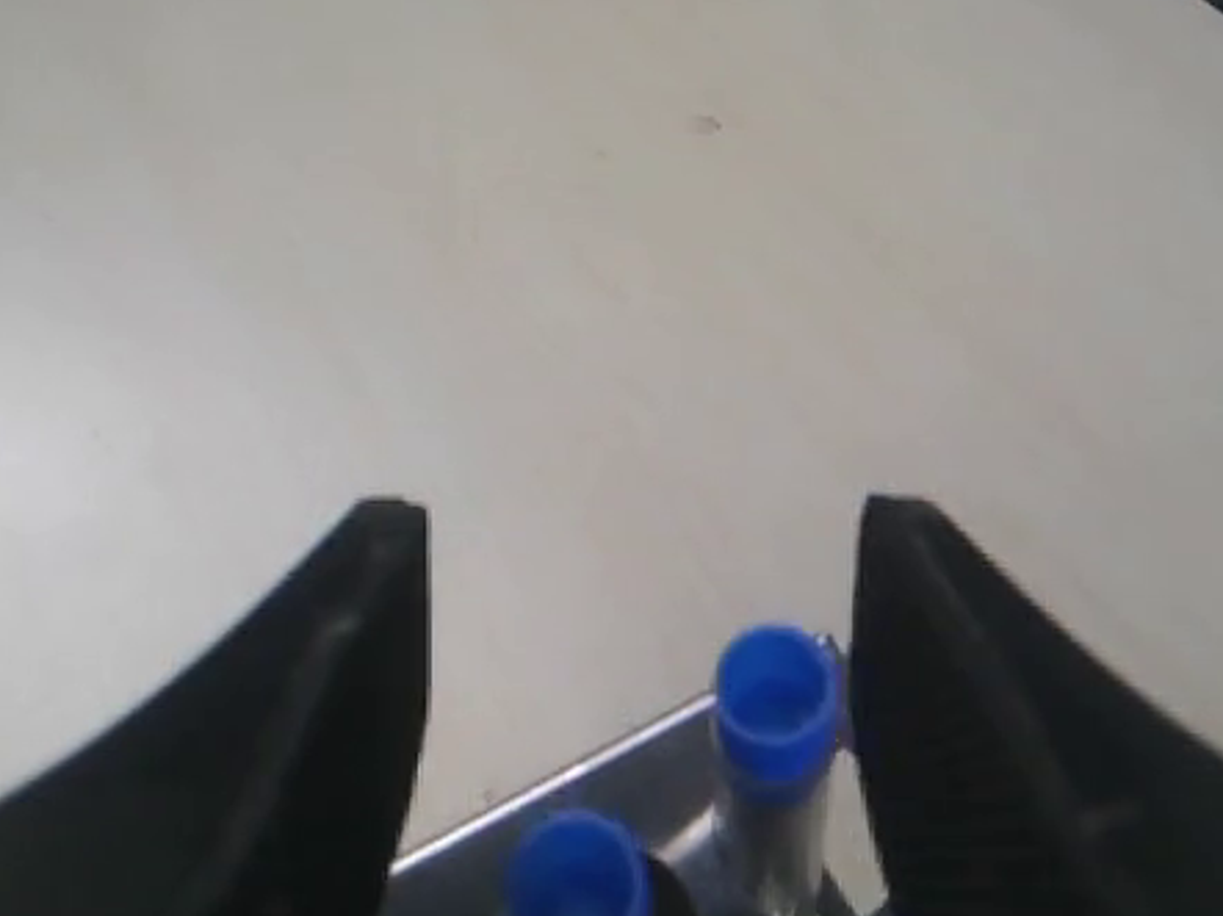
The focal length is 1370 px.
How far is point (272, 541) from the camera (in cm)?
27.1
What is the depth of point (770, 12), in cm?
42.1
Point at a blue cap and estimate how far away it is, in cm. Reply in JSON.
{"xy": [576, 884], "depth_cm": 11.9}
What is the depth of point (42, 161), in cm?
33.4
